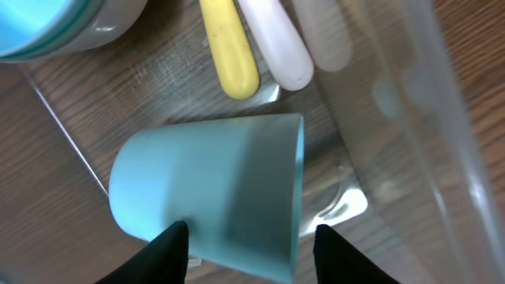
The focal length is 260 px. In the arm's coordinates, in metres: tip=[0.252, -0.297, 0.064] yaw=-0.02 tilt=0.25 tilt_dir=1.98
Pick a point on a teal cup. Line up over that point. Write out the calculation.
Teal cup: pixel (209, 173)
Going straight down, the gripper lands at: (250, 233)
Error right in the picture ≈ -0.019 m
Error up in the picture ≈ 0.018 m
Picture right, in the arm's axes = (cos(yaw), sin(yaw)) = (cos(-0.02), sin(-0.02)) = (1.000, -0.020)
Picture up, in the arm's axes = (-sin(yaw), cos(yaw)) = (0.020, 1.000)
Move = error right * picture right + error up * picture up = -0.019 * (1.000, -0.020) + 0.018 * (0.020, 1.000) = (-0.019, 0.018) m
Target = tip + move = (0.252, -0.297) + (-0.019, 0.018) = (0.233, -0.279) m
Length of the move = sqrt((-0.019)^2 + 0.018^2) = 0.026 m
Lined up before moving (within 0.02 m)? 0.026 >= 0.02, so no
